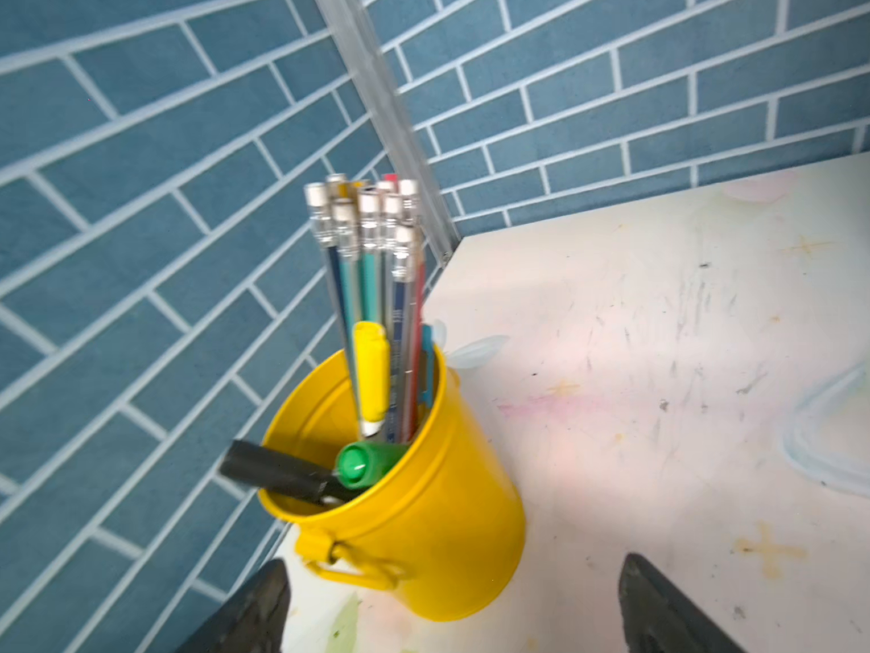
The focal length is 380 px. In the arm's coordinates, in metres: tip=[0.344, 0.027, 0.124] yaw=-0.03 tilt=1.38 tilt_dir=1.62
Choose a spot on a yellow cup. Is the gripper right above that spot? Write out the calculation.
Yellow cup: at (452, 510)
Where the gripper would land: below the picture
Error right in the picture ≈ -0.019 m
Error up in the picture ≈ 0.042 m
Picture right, in the arm's axes = (cos(yaw), sin(yaw)) = (cos(-0.03), sin(-0.03)) = (1.000, -0.030)
Picture up, in the arm's axes = (-sin(yaw), cos(yaw)) = (0.030, 1.000)
Move = error right * picture right + error up * picture up = -0.019 * (1.000, -0.030) + 0.042 * (0.030, 1.000) = (-0.018, 0.043) m
Target = tip + move = (0.344, 0.027) + (-0.018, 0.043) = (0.326, 0.070) m
Distance to move = sqrt((-0.018)^2 + 0.043^2) = 0.047 m
Lined up (within 0.02 m)? 0.047 >= 0.02, so no
